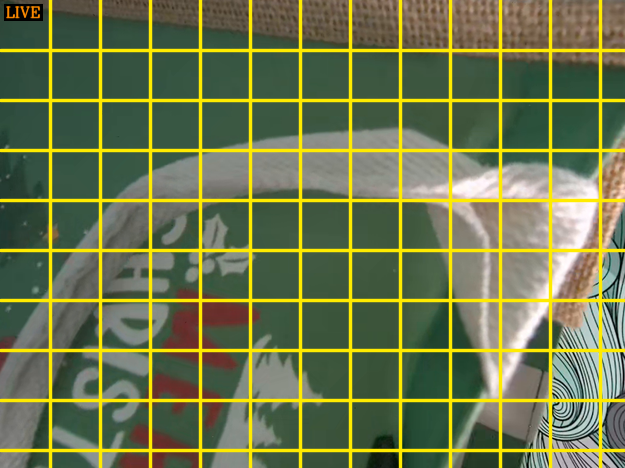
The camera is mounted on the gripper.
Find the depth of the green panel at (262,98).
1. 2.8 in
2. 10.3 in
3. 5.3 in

3. 5.3 in

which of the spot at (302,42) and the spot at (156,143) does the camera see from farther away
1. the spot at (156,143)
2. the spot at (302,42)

1. the spot at (156,143)

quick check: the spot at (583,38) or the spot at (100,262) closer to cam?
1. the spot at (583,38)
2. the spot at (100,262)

1. the spot at (583,38)

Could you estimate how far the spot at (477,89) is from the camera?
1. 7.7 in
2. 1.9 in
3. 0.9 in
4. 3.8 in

4. 3.8 in

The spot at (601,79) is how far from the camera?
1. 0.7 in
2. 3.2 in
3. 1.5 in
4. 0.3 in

2. 3.2 in

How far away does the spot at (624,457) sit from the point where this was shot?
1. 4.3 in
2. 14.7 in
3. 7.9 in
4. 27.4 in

4. 27.4 in

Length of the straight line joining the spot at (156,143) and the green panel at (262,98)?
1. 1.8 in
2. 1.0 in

1. 1.8 in

